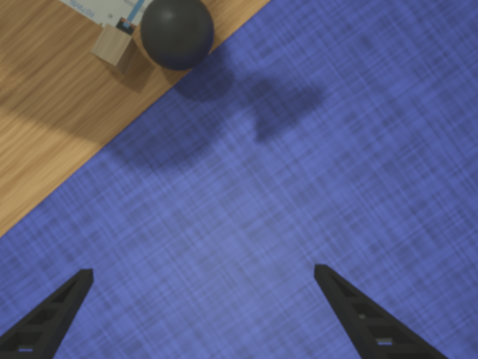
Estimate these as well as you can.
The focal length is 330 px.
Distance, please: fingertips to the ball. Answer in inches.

Approx. 6.4 in

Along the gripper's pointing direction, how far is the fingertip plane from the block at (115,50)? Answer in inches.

Approx. 5.6 in

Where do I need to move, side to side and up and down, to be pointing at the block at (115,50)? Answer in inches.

Left: 2.6 in, up: 4.0 in

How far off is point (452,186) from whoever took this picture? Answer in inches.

Approx. 10.9 in

